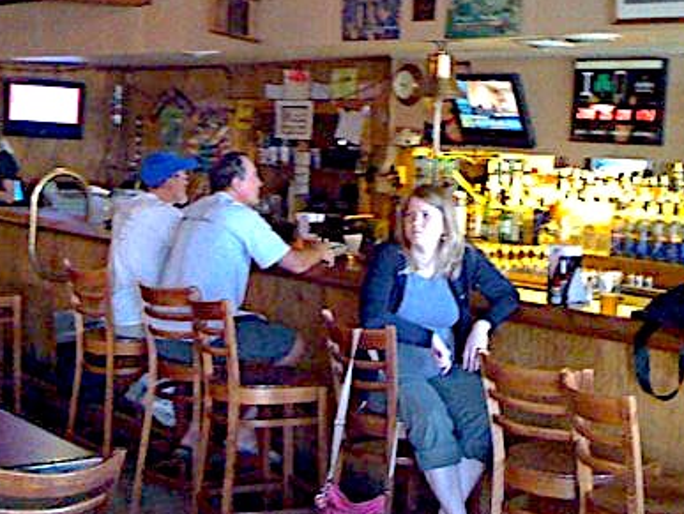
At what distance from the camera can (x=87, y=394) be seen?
7.06m

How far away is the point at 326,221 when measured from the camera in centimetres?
856

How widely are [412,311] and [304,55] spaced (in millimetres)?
3719

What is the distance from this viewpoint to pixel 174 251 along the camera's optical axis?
5.86 metres

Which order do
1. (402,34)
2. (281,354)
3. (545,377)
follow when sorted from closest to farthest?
(545,377), (281,354), (402,34)

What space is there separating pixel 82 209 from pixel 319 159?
212 cm

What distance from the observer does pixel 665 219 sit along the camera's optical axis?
7.35 meters

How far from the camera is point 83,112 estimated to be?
11.6 m

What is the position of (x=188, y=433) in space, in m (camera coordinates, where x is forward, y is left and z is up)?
(6.03, 0.69, -0.80)

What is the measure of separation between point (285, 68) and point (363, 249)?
2.85m

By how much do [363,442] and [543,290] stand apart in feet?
8.62

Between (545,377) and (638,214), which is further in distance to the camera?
(638,214)

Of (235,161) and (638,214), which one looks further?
(638,214)

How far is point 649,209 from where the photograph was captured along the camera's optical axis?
7.51 metres

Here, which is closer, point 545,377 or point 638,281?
point 545,377

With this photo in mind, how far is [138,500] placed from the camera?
18.8 feet

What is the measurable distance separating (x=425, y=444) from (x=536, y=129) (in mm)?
3413

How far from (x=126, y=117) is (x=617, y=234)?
5126 mm

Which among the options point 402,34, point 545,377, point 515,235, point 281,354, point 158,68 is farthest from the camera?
point 158,68

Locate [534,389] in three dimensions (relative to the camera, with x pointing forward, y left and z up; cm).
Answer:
(413, -59, -40)

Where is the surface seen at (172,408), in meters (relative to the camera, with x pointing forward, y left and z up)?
(6.14, 0.78, -0.70)

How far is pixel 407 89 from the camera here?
806cm

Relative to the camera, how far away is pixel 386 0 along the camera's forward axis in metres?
6.90
